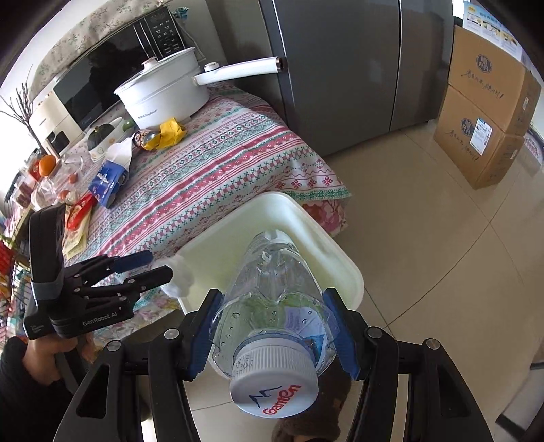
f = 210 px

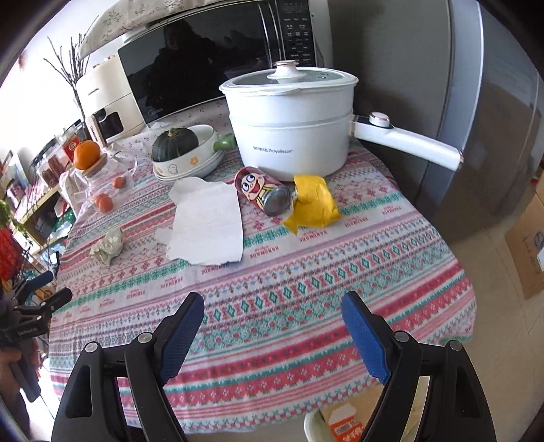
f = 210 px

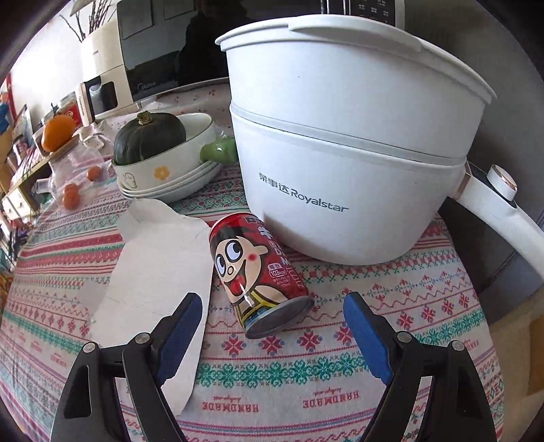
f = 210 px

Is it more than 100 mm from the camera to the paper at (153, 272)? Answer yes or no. yes
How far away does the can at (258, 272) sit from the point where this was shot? 123 mm
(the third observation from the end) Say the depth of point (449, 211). 513 mm
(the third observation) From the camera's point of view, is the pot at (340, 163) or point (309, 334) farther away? point (309, 334)
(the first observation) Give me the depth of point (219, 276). 407 mm
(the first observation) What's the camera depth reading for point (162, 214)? 283 mm
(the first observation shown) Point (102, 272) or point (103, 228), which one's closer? point (102, 272)
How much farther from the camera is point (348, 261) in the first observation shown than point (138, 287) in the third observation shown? 85 mm
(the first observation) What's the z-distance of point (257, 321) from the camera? 91 mm
